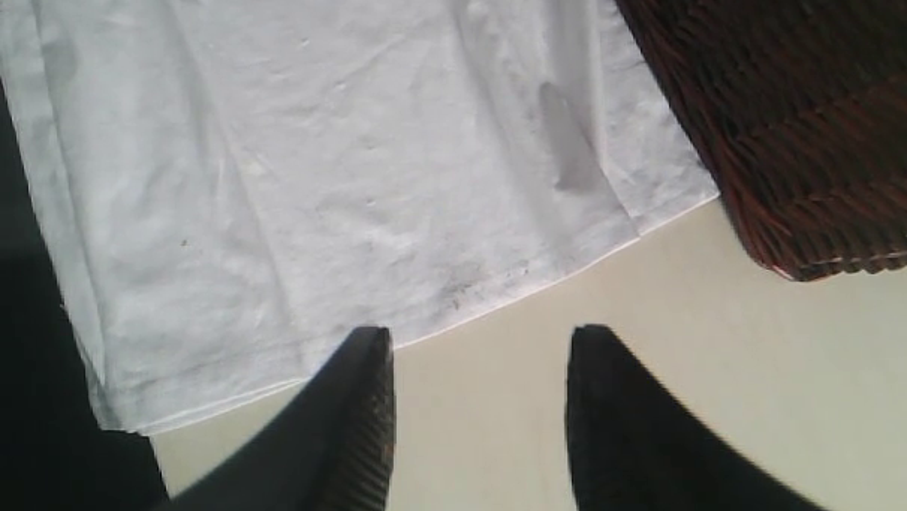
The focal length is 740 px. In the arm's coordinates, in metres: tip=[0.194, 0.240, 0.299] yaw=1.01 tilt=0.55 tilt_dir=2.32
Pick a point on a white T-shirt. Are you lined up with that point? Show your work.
White T-shirt: pixel (343, 101)
Where the gripper would land: (384, 324)
Error right in the image ≈ -0.028 m
Error up in the image ≈ 0.129 m
Image right, in the arm's axes = (cos(yaw), sin(yaw)) = (cos(1.01), sin(1.01)) = (0.532, 0.847)
Image up, in the arm's axes = (-sin(yaw), cos(yaw)) = (-0.847, 0.532)
Move = error right * image right + error up * image up = -0.028 * (0.532, 0.847) + 0.129 * (-0.847, 0.532) = (-0.124, 0.045) m
Goal = tip + move = (0.194, 0.240) + (-0.124, 0.045) = (0.070, 0.285) m
Distance to move = sqrt((-0.124)^2 + 0.045^2) = 0.132 m
Lined up (within 0.02 m)? 0.132 >= 0.02, so no
